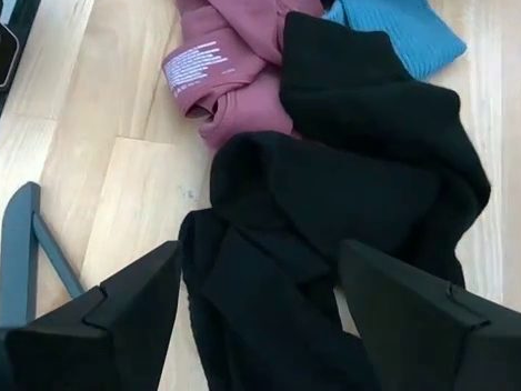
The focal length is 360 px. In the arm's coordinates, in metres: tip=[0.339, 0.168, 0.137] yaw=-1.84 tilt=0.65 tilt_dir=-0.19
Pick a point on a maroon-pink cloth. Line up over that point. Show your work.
Maroon-pink cloth: at (228, 59)
Going straight down, the gripper lands at: (253, 272)
Error right in the image ≈ -0.013 m
Error up in the image ≈ 0.141 m
Image right, in the arm's axes = (cos(yaw), sin(yaw)) = (cos(-1.84), sin(-1.84)) = (-0.266, -0.964)
Image up, in the arm's axes = (-sin(yaw), cos(yaw)) = (0.964, -0.266)
Move = error right · image right + error up · image up = -0.013 · (-0.266, -0.964) + 0.141 · (0.964, -0.266) = (0.139, -0.025) m
Goal = tip + move = (0.339, 0.168) + (0.139, -0.025) = (0.478, 0.143) m
Distance to move = √(0.139² + (-0.025)²) = 0.141 m
Lined up to begin with (within 0.02 m)? 0.141 ≥ 0.02, so no
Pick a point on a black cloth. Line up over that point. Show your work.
Black cloth: at (356, 191)
Going straight down, the gripper lands at: (253, 272)
Error right in the image ≈ 0.057 m
Error up in the image ≈ 0.043 m
Image right, in the arm's axes = (cos(yaw), sin(yaw)) = (cos(-1.84), sin(-1.84)) = (-0.266, -0.964)
Image up, in the arm's axes = (-sin(yaw), cos(yaw)) = (0.964, -0.266)
Move = error right · image right + error up · image up = 0.057 · (-0.266, -0.964) + 0.043 · (0.964, -0.266) = (0.026, -0.066) m
Goal = tip + move = (0.339, 0.168) + (0.026, -0.066) = (0.365, 0.102) m
Distance to move = √(0.026² + (-0.066)²) = 0.071 m
Lined up to begin with (within 0.02 m)? 0.071 ≥ 0.02, so no
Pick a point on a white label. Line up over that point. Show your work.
White label: at (200, 63)
Going straight down, the gripper lands at: (253, 272)
Error right in the image ≈ -0.032 m
Error up in the image ≈ 0.138 m
Image right, in the arm's axes = (cos(yaw), sin(yaw)) = (cos(-1.84), sin(-1.84)) = (-0.266, -0.964)
Image up, in the arm's axes = (-sin(yaw), cos(yaw)) = (0.964, -0.266)
Move = error right · image right + error up · image up = -0.032 · (-0.266, -0.964) + 0.138 · (0.964, -0.266) = (0.142, -0.006) m
Goal = tip + move = (0.339, 0.168) + (0.142, -0.006) = (0.481, 0.162) m
Distance to move = √(0.142² + (-0.006)²) = 0.142 m
Lined up to begin with (within 0.02 m)? 0.142 ≥ 0.02, so no
